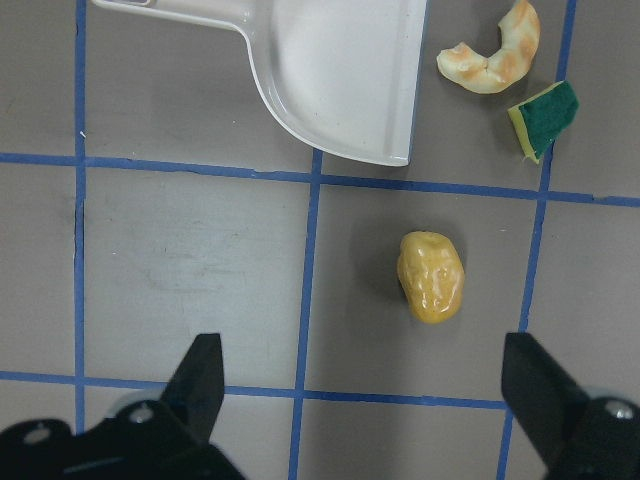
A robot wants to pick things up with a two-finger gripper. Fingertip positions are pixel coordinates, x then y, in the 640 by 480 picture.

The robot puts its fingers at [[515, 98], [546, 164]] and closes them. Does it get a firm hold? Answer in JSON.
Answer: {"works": true}

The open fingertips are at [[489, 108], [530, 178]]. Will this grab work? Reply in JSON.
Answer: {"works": false, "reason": "slips"}

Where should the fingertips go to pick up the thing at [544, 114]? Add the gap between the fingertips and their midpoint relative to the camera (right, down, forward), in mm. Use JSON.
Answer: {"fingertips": [[527, 86], [552, 152]], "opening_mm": 74, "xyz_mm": [227, -126, 487]}

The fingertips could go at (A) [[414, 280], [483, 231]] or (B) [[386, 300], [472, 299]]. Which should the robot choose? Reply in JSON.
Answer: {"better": "B", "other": "finger_hits_object"}

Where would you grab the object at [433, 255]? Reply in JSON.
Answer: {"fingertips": [[390, 283], [465, 260]]}

